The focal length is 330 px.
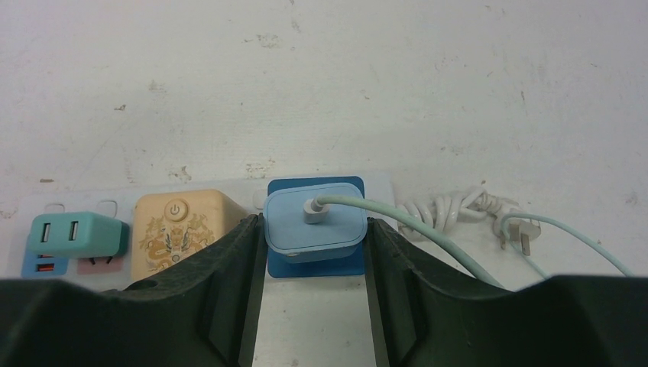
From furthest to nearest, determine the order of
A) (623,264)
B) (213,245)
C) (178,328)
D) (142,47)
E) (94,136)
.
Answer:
(142,47)
(94,136)
(623,264)
(213,245)
(178,328)

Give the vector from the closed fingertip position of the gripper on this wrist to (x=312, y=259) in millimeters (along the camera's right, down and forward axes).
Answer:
(-1, 16, 0)

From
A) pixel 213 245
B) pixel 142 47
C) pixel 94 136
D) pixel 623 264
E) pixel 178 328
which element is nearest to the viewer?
pixel 178 328

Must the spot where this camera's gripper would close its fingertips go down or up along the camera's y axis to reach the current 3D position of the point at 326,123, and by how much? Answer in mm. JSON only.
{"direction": "up", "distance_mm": 74}

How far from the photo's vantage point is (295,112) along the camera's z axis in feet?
1.043

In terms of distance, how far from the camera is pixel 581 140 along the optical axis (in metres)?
0.307

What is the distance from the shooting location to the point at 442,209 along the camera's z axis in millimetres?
257

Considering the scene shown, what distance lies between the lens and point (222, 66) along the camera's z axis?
13.11 inches

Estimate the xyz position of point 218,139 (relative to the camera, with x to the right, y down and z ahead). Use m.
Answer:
(-0.097, -0.041, 0.310)

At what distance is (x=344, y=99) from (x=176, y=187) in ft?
0.574

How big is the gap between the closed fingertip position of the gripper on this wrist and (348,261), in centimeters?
5.0

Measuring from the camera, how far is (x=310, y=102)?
32.1 centimetres

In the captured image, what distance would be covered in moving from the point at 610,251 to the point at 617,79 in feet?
0.573

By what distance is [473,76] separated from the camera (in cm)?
32.7

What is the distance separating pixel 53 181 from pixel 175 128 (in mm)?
118

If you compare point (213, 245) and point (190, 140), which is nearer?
point (213, 245)

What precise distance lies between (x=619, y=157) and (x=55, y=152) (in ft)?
1.721

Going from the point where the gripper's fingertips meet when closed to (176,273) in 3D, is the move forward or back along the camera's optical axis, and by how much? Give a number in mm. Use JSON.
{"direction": "back", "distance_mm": 66}

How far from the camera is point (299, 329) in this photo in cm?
26.2

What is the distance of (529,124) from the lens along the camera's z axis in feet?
1.024

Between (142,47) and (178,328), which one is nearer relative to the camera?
(178,328)

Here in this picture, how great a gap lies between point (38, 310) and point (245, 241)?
7.9 centimetres

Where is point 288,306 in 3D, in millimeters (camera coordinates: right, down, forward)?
(-27, 99, 267)

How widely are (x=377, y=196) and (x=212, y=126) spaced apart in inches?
6.62

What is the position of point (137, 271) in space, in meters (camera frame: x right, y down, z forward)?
(-0.106, 0.051, 0.190)

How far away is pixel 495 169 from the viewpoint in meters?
0.299
